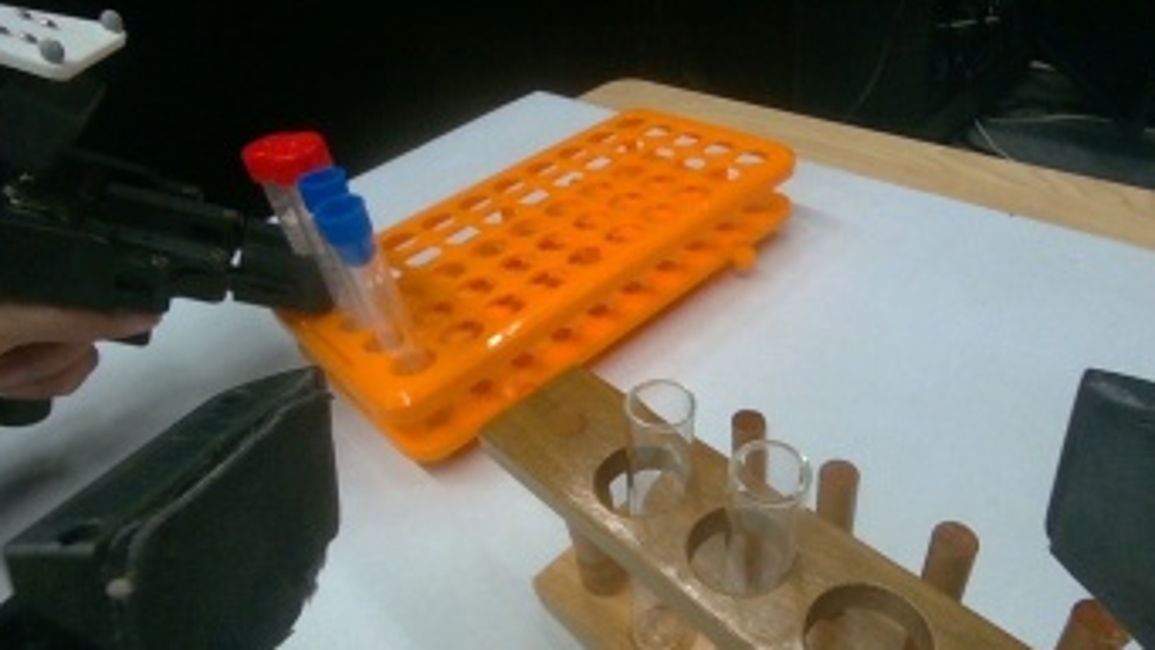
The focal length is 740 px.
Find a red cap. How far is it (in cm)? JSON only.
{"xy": [286, 157], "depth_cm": 25.9}
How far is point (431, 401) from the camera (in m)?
0.27
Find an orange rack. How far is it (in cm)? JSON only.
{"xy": [553, 255], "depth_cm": 32.8}
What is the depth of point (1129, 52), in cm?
142.7
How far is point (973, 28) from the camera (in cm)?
163.4
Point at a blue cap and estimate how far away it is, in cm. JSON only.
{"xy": [343, 225], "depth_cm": 23.0}
